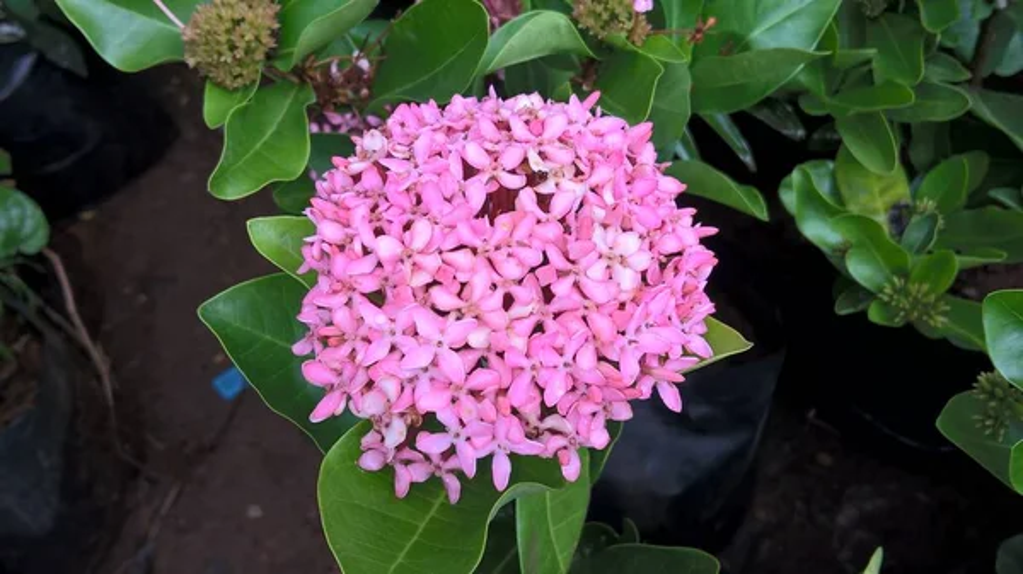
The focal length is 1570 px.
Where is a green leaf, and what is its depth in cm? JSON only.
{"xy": [270, 350], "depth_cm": 48.0}
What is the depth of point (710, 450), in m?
0.629
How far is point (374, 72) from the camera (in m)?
0.520
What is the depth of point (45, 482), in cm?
70.8
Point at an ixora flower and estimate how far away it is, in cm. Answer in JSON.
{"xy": [500, 287], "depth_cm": 41.3}
